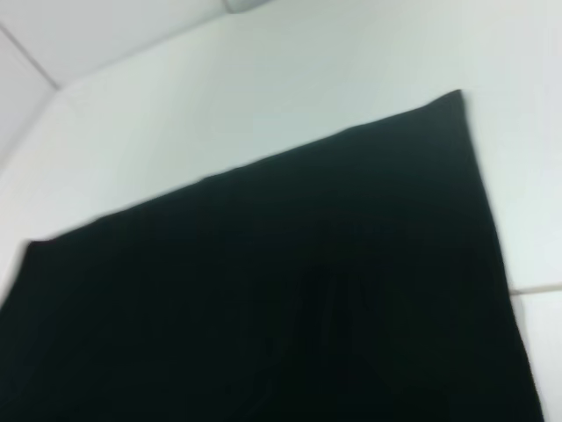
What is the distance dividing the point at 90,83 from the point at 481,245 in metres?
0.786

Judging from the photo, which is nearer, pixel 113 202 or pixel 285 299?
pixel 285 299

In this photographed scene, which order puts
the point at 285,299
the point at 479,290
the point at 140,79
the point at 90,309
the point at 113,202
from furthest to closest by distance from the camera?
1. the point at 140,79
2. the point at 113,202
3. the point at 90,309
4. the point at 285,299
5. the point at 479,290

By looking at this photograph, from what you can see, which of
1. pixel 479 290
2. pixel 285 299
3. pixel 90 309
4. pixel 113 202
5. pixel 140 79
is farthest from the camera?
pixel 140 79

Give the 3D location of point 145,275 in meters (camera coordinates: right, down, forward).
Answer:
(-0.131, 0.059, 0.497)

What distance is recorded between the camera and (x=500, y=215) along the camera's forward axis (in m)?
0.362

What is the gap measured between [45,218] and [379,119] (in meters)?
0.441

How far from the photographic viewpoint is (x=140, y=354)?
431mm

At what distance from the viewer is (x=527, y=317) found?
30.7 cm

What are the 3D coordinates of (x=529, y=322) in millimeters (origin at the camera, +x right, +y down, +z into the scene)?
(138, 62, 305)

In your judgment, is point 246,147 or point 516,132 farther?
point 246,147

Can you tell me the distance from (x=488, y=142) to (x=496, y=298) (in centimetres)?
14.1

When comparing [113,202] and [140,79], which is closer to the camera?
[113,202]

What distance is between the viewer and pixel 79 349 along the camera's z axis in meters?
0.470

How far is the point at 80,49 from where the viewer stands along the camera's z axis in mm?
946

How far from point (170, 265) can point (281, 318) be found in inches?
5.80

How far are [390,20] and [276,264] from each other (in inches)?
13.28

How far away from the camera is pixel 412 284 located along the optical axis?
35.5 centimetres

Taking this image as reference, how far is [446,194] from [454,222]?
29 mm

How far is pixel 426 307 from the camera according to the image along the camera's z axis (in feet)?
1.112

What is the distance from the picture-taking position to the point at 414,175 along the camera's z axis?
0.422 meters

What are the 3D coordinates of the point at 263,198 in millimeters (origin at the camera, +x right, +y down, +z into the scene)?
(-21, -13, 492)

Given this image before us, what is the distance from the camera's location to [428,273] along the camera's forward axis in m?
0.355
